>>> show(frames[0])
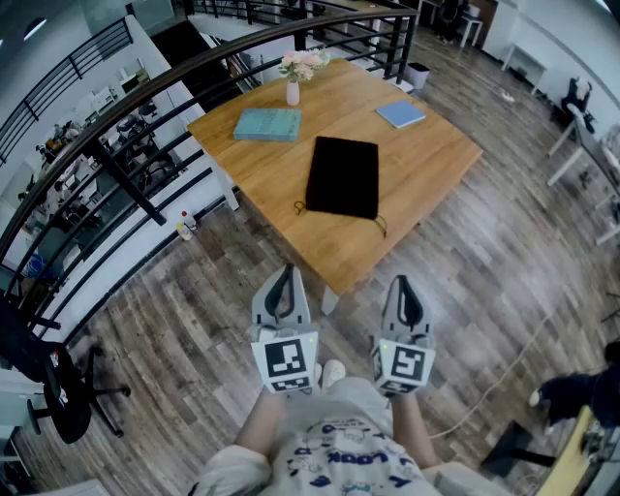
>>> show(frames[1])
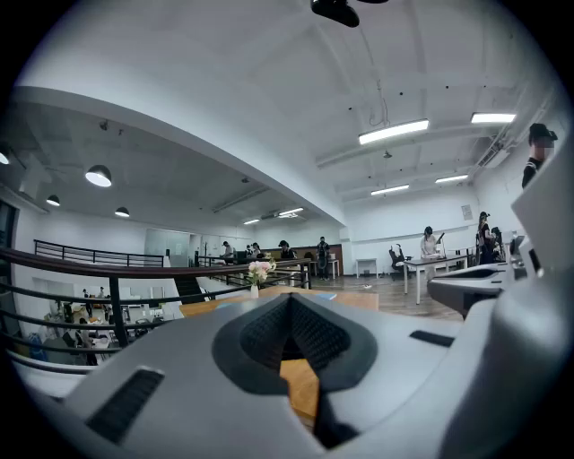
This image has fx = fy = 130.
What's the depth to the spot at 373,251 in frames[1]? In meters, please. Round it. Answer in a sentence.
From the lens, the spot at 373,251 in frames[1] is about 4.7 m away.

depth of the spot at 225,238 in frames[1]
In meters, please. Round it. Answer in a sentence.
From the lens, the spot at 225,238 in frames[1] is about 5.7 m away.

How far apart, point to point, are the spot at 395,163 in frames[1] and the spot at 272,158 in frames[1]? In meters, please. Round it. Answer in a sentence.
Measured point to point, the spot at 395,163 in frames[1] and the spot at 272,158 in frames[1] are 3.7 m apart.

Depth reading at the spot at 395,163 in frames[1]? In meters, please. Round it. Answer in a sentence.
The distance between the lens and the spot at 395,163 in frames[1] is 3.1 m.

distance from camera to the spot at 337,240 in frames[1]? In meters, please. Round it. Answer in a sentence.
The spot at 337,240 in frames[1] has a depth from the camera of 5.5 m.

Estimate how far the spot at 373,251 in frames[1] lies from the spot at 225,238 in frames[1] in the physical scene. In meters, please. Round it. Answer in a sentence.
Taking depth into account, the spot at 225,238 in frames[1] and the spot at 373,251 in frames[1] are 6.2 m apart.

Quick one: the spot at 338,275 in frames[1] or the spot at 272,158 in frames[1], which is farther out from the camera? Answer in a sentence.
Ranking the spot at 272,158 in frames[1] and the spot at 338,275 in frames[1] by depth, the farther comes out as the spot at 338,275 in frames[1].

